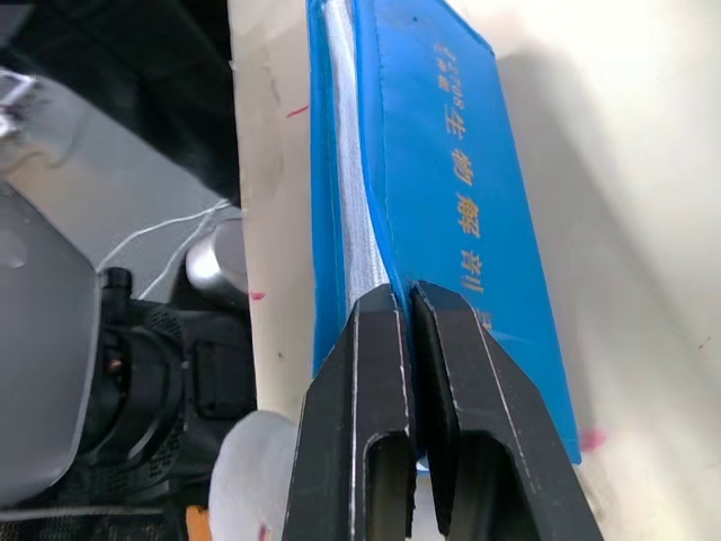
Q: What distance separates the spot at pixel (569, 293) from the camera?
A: ~0.153 meters
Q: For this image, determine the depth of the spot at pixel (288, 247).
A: ~0.219 meters
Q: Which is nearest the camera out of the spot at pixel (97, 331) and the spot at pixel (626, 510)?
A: the spot at pixel (626, 510)
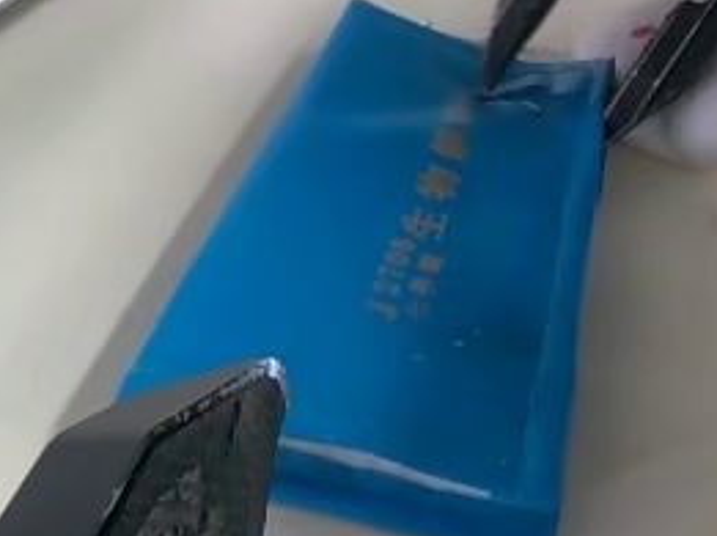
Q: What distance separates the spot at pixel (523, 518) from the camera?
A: ~0.198 meters
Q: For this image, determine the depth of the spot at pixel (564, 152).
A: ~0.283 meters
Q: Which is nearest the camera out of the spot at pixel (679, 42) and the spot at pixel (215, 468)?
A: the spot at pixel (215, 468)
